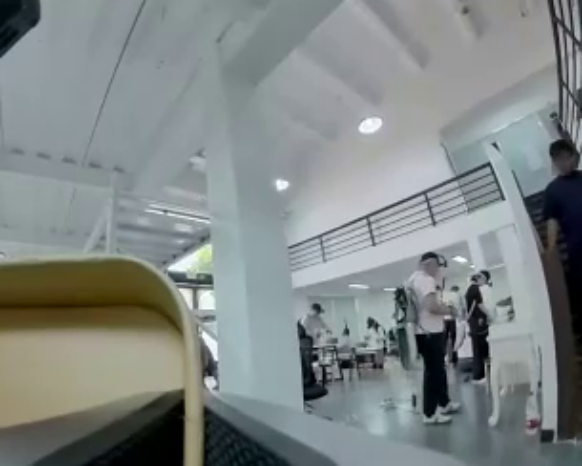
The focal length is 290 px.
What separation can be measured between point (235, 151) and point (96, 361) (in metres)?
1.21

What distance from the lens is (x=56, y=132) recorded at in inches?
68.11

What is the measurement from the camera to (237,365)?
0.99 metres

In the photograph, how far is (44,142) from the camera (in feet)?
5.79

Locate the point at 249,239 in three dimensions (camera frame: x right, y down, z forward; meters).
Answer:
(-0.158, 0.025, 1.116)

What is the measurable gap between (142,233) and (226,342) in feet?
2.41

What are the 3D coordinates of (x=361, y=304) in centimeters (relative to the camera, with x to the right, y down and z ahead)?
(150.2, 145.2, 615.4)

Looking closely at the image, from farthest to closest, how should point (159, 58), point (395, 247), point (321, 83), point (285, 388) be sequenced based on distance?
point (395, 247)
point (321, 83)
point (159, 58)
point (285, 388)

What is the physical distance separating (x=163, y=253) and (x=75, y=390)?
5.595ft

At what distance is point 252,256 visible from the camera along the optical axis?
1098mm

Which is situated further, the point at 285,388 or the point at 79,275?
the point at 285,388

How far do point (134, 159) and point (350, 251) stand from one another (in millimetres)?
5119

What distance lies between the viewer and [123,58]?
141.8 cm

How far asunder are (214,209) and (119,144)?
4.846 feet

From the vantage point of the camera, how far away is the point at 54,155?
1.93m

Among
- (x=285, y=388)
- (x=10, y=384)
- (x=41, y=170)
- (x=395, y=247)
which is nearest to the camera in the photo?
(x=10, y=384)

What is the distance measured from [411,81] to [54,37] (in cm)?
598.8

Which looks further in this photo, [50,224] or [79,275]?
[50,224]

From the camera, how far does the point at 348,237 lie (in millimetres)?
6513

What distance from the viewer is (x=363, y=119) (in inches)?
225.77

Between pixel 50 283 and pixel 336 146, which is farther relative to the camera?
pixel 336 146

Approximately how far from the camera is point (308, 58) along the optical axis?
3977 millimetres

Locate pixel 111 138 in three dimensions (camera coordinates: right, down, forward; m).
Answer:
(-1.395, -0.810, 1.994)
